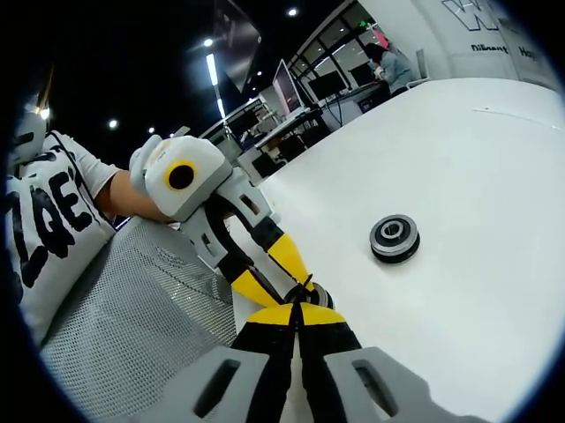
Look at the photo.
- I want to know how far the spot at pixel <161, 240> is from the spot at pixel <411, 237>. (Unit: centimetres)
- Around 32.6 cm, point to point.
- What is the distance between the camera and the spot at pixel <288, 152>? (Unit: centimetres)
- It's about 337.4 cm away.
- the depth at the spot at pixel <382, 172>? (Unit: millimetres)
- 244 mm.
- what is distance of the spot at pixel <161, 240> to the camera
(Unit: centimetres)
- The depth is 24.7 cm.
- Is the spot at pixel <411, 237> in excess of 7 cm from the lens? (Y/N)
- Y
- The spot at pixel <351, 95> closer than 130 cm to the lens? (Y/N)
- N
